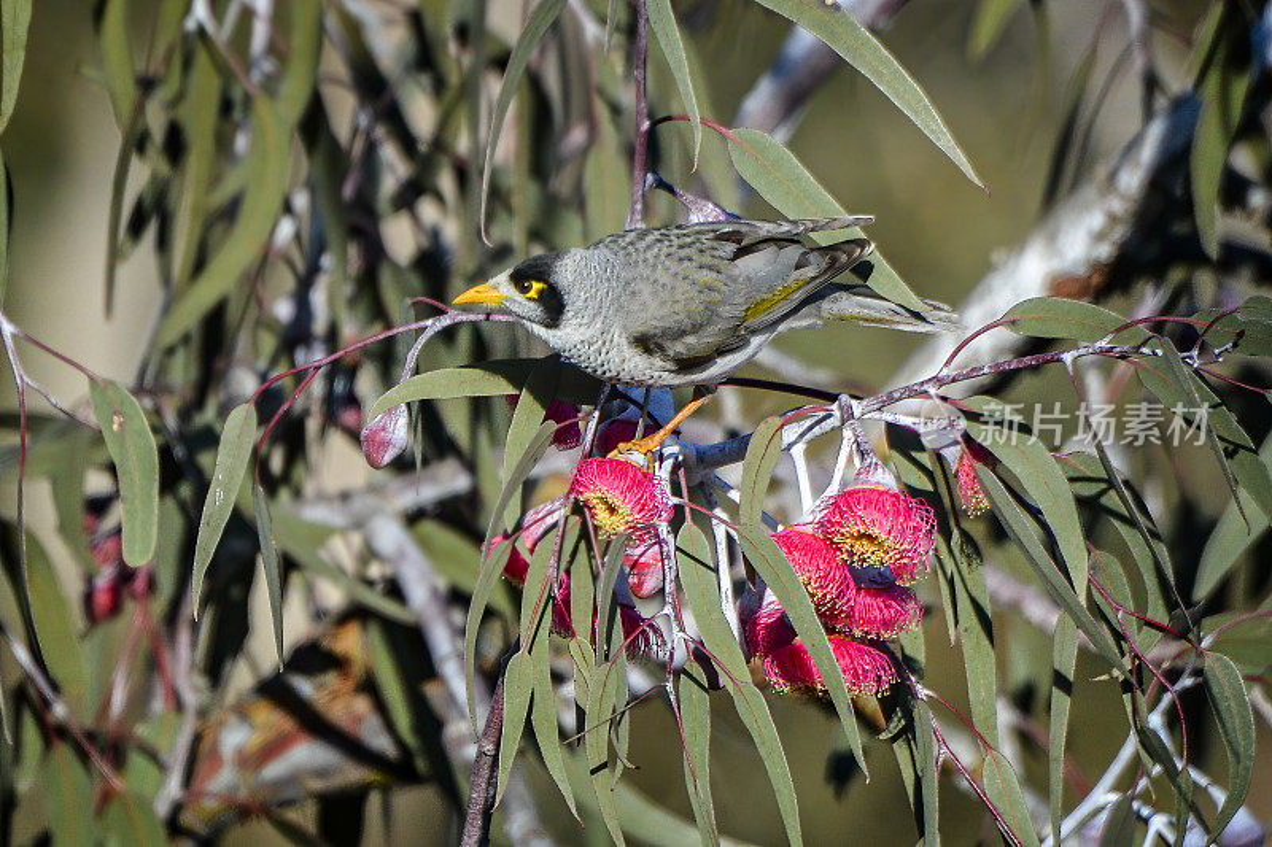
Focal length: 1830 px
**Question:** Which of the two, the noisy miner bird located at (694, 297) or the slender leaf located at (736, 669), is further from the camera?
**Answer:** the noisy miner bird

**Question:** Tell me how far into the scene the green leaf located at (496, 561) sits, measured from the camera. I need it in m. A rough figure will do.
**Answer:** 0.81 m

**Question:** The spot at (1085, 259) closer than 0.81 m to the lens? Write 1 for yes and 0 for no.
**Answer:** 0

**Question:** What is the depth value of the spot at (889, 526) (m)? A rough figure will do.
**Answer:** 0.81 m

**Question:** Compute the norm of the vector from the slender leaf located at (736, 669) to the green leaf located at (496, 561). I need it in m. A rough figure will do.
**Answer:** 0.12 m

